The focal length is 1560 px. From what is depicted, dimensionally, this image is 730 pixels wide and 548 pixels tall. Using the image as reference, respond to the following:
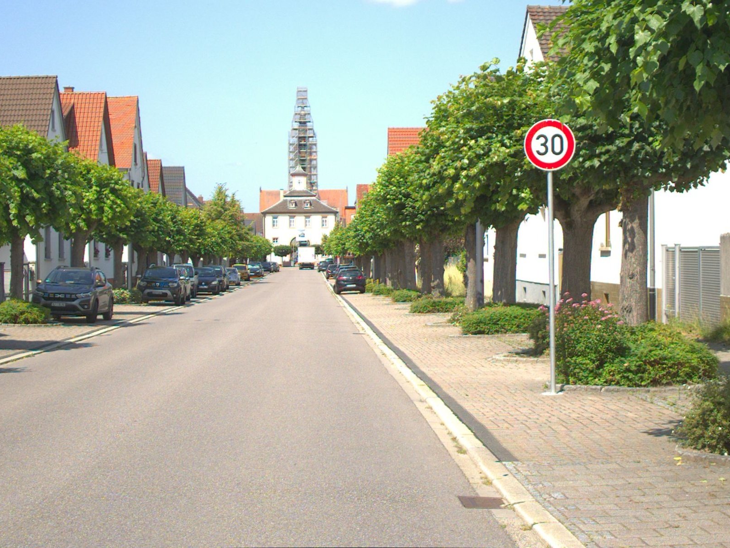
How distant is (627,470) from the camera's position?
485 inches

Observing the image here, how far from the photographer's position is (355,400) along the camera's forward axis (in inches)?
753

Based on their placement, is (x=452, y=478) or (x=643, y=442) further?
(x=643, y=442)

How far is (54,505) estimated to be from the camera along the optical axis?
410 inches

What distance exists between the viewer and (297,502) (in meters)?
10.8

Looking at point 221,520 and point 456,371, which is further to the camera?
point 456,371

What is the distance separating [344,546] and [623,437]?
244 inches

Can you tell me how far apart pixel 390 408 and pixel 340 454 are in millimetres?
4841

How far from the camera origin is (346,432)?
1532 cm

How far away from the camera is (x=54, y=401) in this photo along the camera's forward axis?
751 inches

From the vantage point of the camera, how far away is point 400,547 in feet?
29.4

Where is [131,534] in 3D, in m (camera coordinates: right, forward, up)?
(-1.38, 9.24, -1.53)

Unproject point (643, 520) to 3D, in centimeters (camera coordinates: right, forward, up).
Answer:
(178, 1002, -156)

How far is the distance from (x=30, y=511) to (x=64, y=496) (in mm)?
617

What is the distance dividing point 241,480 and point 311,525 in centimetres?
211

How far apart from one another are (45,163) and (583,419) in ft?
86.7

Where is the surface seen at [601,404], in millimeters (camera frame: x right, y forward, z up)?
(2708, 17983, -1485)

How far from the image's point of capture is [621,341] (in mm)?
18545

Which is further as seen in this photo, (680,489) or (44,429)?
(44,429)

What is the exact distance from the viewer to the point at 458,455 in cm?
1390

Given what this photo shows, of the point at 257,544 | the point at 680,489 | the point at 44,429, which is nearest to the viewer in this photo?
the point at 257,544

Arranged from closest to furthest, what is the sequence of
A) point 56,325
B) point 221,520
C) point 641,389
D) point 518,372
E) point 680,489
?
1. point 221,520
2. point 680,489
3. point 641,389
4. point 518,372
5. point 56,325

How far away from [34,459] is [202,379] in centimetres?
931
